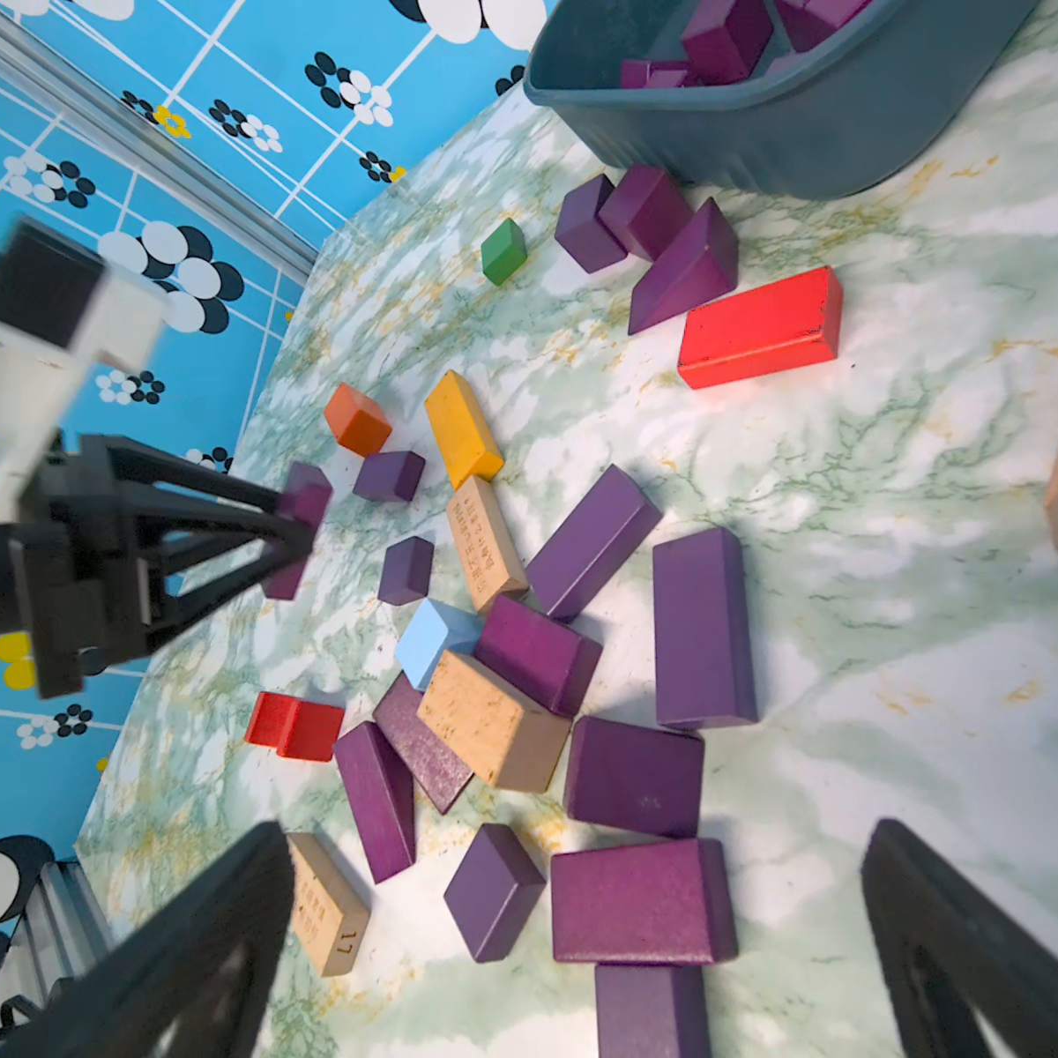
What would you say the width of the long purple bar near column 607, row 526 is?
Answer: I'd put it at 0.030 metres.
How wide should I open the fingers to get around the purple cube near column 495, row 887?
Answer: Probably around 0.030 metres.
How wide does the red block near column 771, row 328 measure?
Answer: Just about 0.032 metres.
